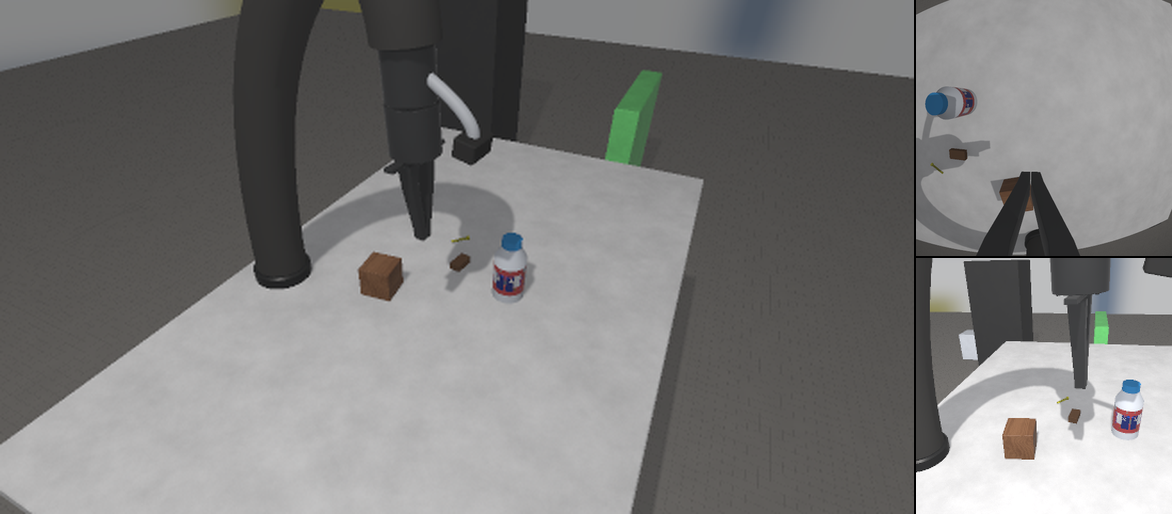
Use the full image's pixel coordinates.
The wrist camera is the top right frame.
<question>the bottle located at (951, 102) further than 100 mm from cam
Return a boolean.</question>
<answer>True</answer>
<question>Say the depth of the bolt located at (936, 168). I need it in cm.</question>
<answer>28.1</answer>
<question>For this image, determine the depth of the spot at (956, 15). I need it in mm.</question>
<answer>234</answer>
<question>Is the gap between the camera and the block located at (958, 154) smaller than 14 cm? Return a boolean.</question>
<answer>False</answer>
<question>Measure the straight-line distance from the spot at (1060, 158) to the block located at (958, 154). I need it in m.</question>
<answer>0.196</answer>
